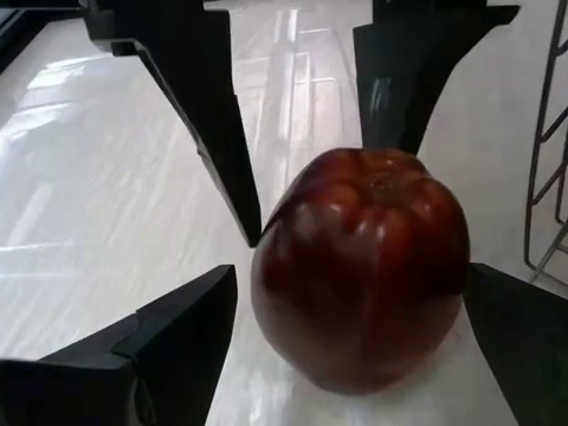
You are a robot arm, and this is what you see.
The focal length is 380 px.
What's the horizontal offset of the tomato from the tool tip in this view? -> right by 2 mm
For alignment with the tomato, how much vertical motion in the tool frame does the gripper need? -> up by 10 mm
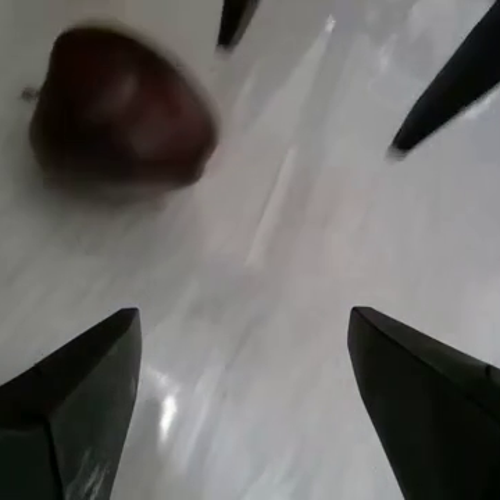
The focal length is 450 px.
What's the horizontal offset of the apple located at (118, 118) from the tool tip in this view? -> left by 42 mm
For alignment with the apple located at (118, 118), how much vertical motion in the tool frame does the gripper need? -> up by 43 mm
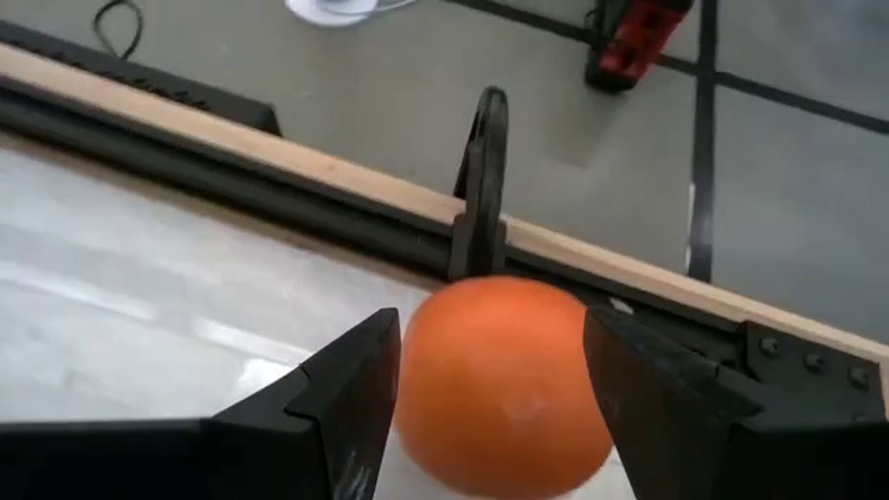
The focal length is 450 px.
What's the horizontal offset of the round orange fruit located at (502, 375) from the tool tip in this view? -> right by 4 mm
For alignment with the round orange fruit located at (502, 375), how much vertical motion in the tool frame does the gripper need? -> down by 25 mm
